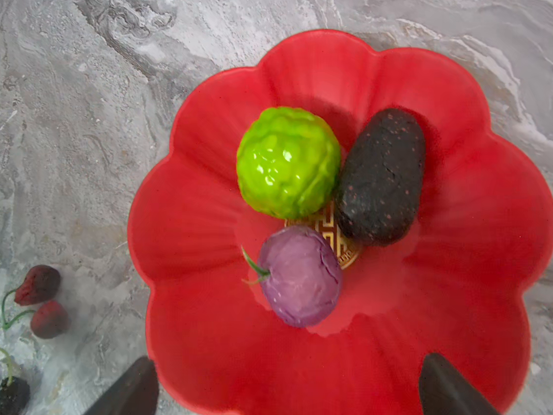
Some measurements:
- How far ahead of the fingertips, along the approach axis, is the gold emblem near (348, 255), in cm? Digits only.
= 12.9
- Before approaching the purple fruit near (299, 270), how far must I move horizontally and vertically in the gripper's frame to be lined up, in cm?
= right 1.0; down 4.0
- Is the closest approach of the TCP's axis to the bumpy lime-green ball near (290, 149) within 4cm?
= yes
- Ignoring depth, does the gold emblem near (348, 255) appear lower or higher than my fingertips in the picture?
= higher
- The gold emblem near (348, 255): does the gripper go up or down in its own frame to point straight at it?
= down
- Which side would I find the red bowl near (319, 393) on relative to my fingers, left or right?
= right
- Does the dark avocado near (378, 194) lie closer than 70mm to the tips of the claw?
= no
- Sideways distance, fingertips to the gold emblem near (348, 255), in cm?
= right 4.8
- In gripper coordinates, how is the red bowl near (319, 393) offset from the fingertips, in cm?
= right 2.2; down 10.5; forward 6.2
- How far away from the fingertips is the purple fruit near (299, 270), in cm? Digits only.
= 9.7
